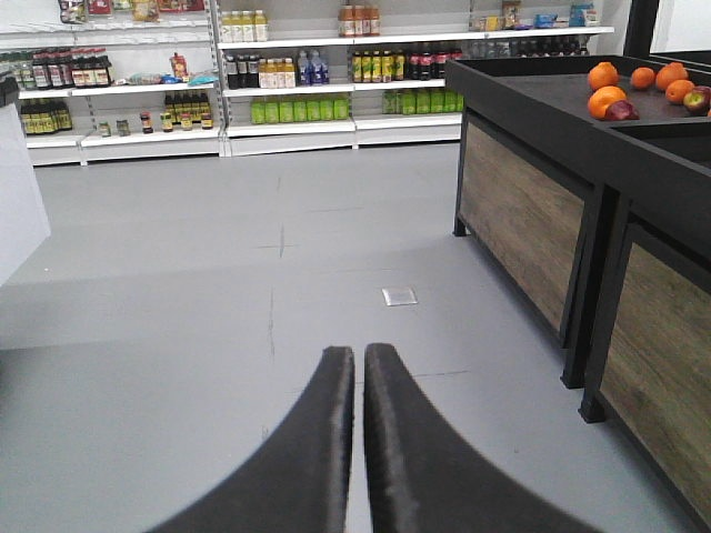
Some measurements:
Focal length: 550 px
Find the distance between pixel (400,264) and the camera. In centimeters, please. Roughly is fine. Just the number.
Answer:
230
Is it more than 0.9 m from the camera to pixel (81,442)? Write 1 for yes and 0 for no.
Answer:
1
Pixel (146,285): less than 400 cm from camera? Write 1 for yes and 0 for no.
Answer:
1
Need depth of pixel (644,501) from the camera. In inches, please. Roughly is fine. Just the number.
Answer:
48
